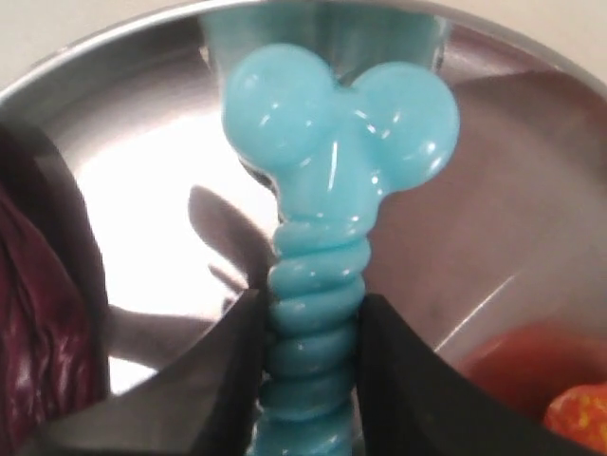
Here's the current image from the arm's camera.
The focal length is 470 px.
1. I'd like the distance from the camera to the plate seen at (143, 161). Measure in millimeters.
approx. 119 mm
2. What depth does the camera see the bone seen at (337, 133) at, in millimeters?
approx. 102 mm
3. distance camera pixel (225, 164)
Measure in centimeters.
approx. 12 cm
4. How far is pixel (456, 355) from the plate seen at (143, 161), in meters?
approx. 0.10 m
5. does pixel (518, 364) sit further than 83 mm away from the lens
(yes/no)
yes
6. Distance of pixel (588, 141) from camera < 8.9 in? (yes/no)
yes
